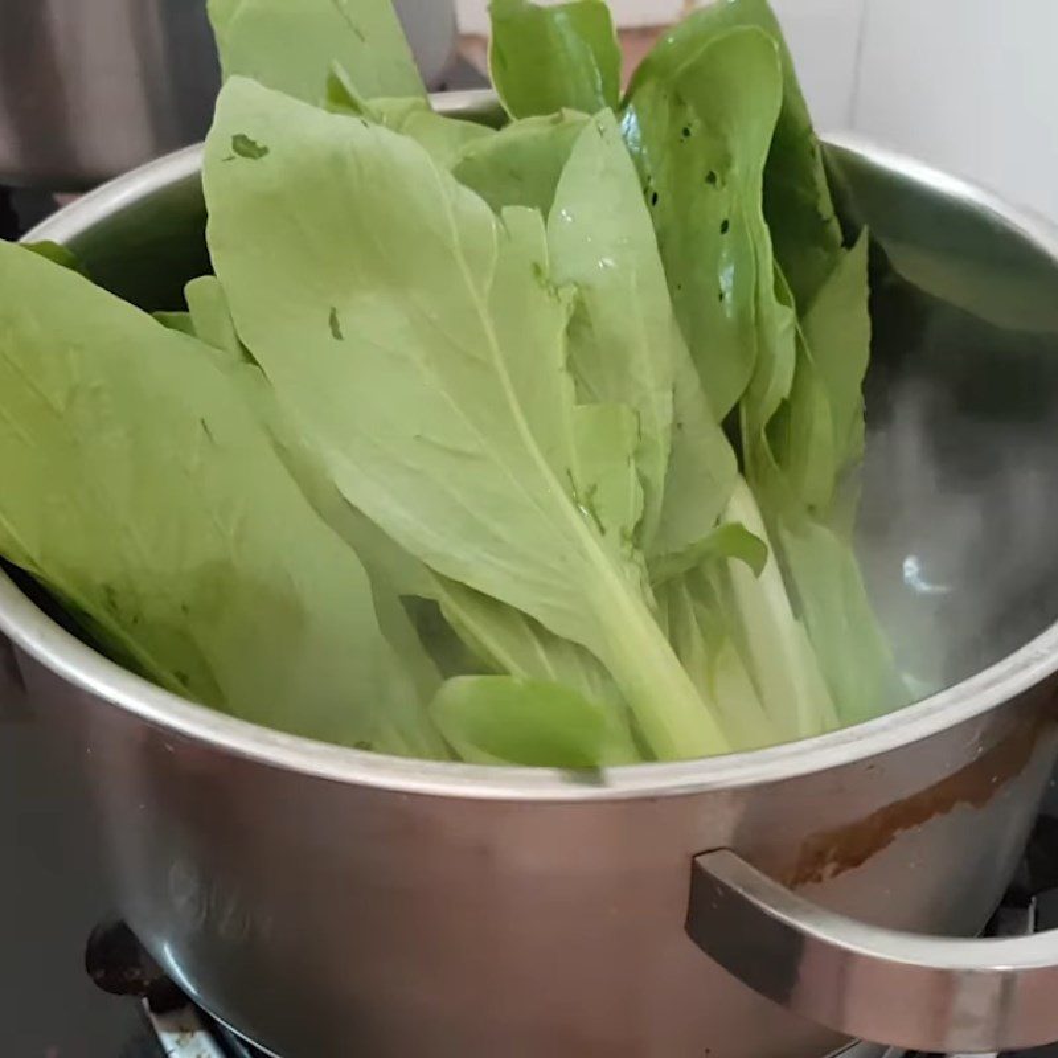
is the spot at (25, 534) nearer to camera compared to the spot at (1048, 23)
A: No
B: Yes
B

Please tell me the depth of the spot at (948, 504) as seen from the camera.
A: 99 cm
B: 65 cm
B

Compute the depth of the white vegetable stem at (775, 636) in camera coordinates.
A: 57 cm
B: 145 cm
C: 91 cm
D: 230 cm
A

